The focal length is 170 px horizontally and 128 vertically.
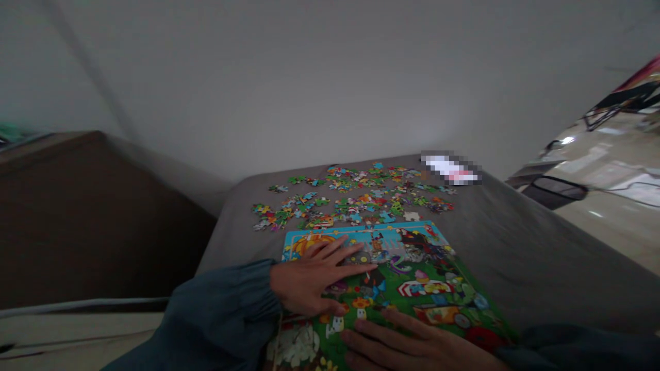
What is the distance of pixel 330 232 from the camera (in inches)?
13.16

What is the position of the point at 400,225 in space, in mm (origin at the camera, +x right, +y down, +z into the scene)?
(134, 108, 338)

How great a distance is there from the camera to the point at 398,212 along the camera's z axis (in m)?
0.365

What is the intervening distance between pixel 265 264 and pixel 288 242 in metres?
0.110

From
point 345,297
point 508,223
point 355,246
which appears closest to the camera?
point 345,297

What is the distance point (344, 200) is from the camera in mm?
401

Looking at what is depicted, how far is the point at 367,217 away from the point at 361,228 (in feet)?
0.124

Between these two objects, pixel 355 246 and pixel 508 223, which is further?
pixel 508 223

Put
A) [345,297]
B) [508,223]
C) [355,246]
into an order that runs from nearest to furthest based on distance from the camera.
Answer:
[345,297]
[355,246]
[508,223]

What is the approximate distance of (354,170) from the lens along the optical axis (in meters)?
0.496

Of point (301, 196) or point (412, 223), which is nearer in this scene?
point (412, 223)

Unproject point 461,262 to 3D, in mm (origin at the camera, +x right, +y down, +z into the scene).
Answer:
(207, 168, 271)

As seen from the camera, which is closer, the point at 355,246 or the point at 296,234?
the point at 355,246

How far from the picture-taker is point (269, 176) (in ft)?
1.588

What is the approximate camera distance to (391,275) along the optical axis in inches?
10.30

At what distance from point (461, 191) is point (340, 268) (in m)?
0.371

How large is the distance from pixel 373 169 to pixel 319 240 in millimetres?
310

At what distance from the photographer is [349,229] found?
338mm

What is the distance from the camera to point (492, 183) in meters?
0.416

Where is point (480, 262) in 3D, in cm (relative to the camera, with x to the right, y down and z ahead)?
(23.8, 16.5, 27.0)

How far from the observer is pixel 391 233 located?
32.4 cm

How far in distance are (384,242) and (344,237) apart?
0.256ft

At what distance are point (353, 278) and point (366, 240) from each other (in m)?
0.083
